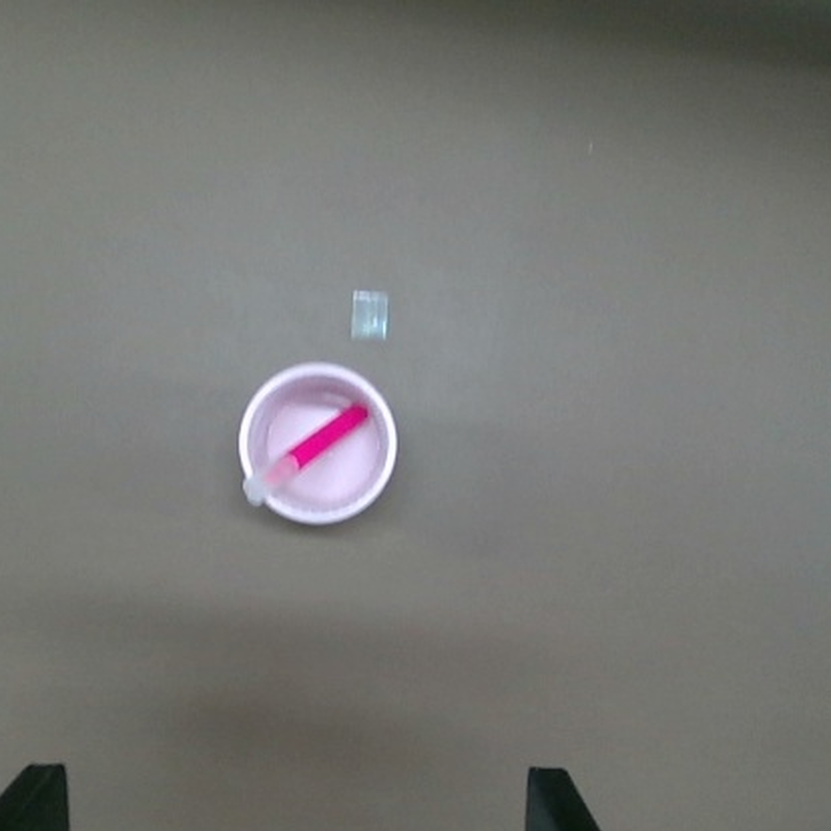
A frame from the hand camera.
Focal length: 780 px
Input: remaining gripper advance to the pink marker seen at (350,420) (meters)?
Output: Roughly 0.315 meters
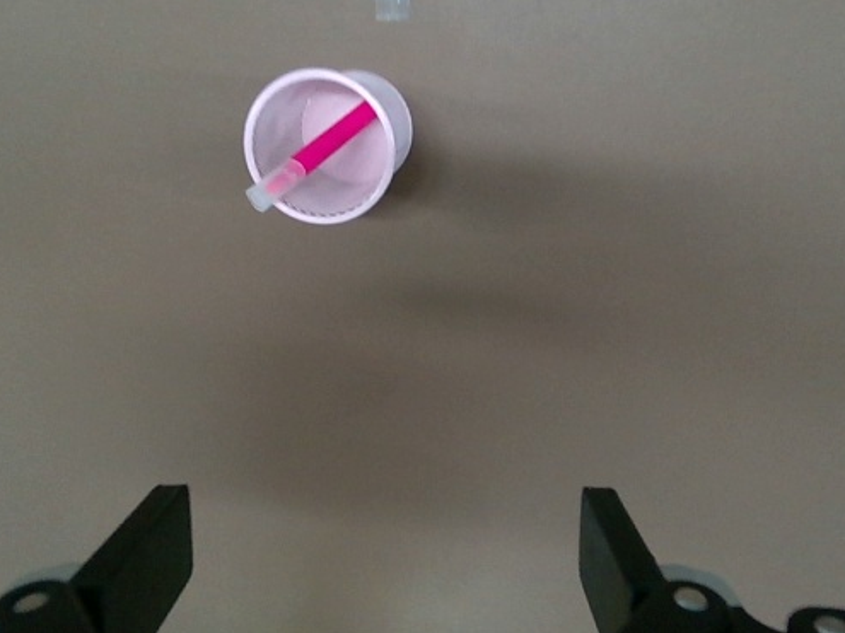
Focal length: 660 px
Input: remaining gripper advance to the pink marker seen at (263,193) (meters)?
Output: Roughly 0.223 meters
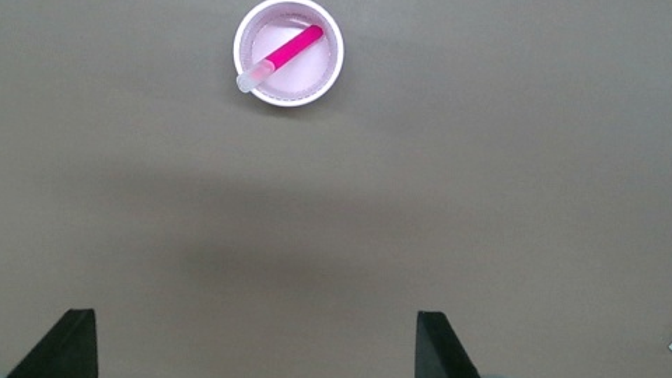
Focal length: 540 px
Input: remaining gripper advance to the pink marker seen at (252,77) (meters)?
Output: Roughly 0.278 meters
